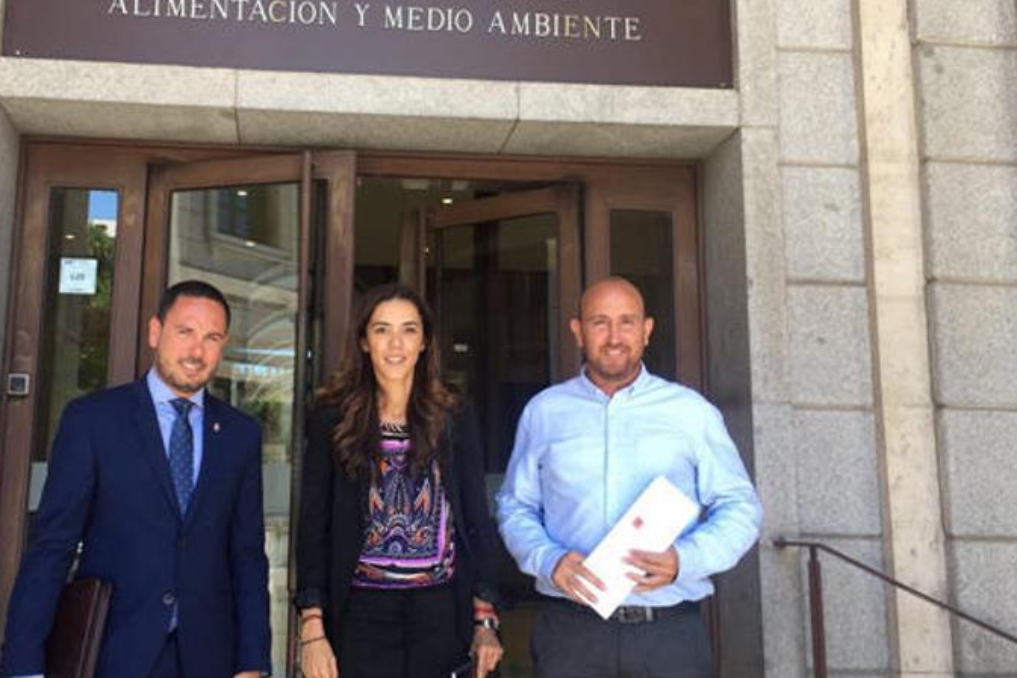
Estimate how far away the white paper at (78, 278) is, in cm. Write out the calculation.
Edges: (58, 276), (97, 276)
Actual span ~ 19.8 cm
Span in the image = 97 - 58 = 39 px
Focal length ~ 950 px
Distance = focal length * actual span / span in the image = 950 * 19.8 / 39 = 482.3 cm
